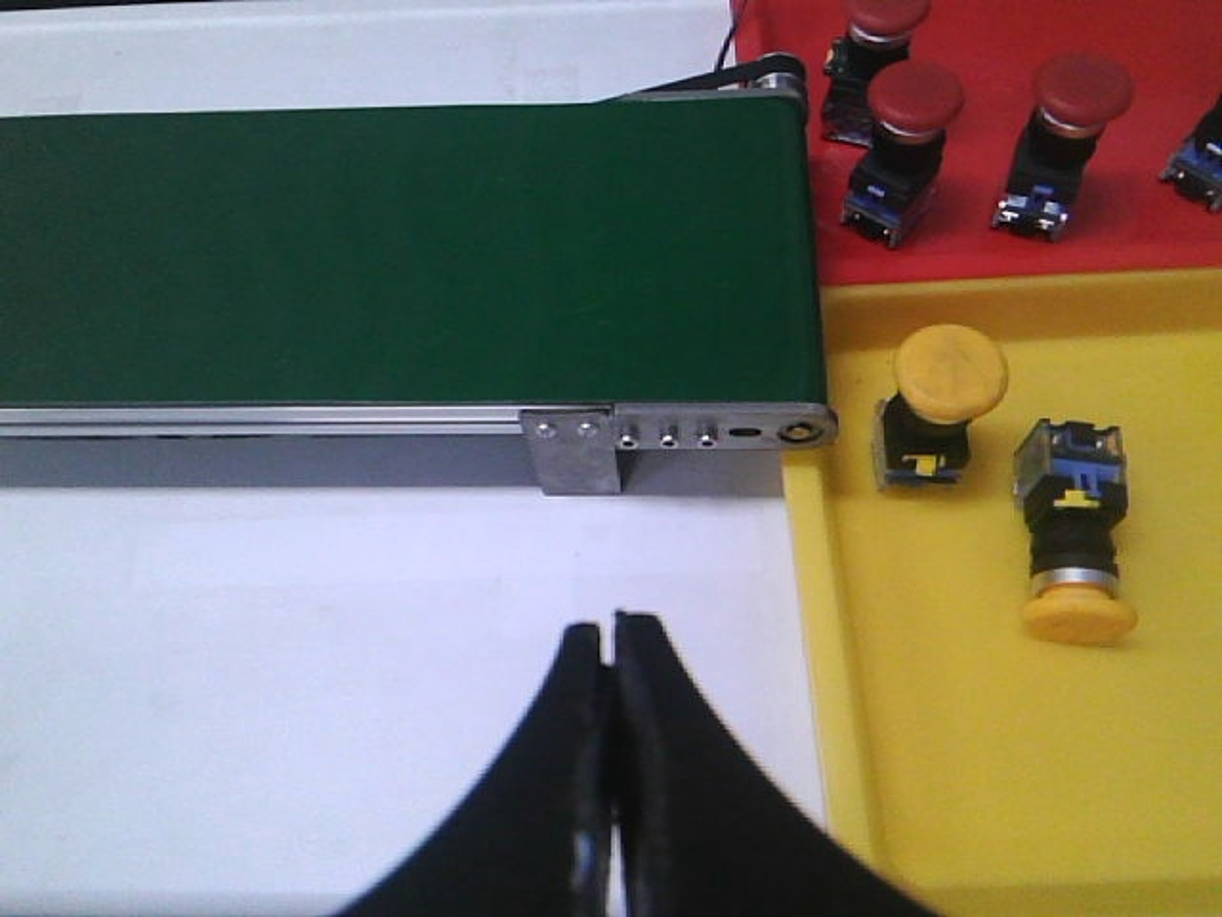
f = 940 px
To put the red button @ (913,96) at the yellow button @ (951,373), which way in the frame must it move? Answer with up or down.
down
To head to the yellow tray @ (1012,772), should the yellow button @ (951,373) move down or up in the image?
down
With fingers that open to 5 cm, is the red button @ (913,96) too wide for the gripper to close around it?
no
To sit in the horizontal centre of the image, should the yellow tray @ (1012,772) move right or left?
left
